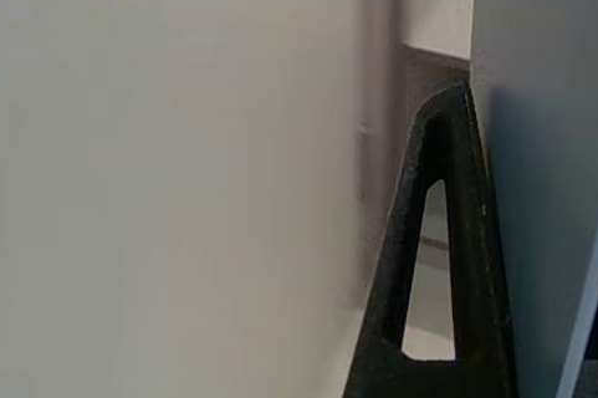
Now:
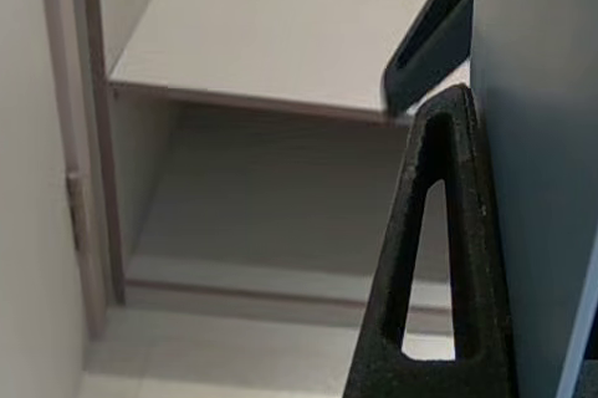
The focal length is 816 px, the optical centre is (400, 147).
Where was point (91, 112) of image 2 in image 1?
[387, 73]
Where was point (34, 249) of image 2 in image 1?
[324, 192]
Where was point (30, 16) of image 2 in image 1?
out of view
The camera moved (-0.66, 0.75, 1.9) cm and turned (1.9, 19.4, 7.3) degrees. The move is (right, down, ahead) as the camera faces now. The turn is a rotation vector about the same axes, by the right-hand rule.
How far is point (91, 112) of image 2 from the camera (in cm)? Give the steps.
Same point in image 1: (387, 73)
Lens distortion: small
Without the rotation = (387, 73) rotated by (-1.9, -19.4, -7.3) degrees = (91, 117)
Disparity in y = 117 - 112 = 5 px, too small to triangulate
Estimated depth ≈ 95.4 cm
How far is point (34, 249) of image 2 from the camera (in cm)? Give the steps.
Same point in image 1: (324, 192)
Lens distortion: small
Without the rotation = (324, 192) rotated by (-1.9, -19.4, -7.3) degrees = (34, 254)
Disparity in y = 254 - 249 = 5 px, too small to triangulate
Estimated depth ≈ 85.0 cm
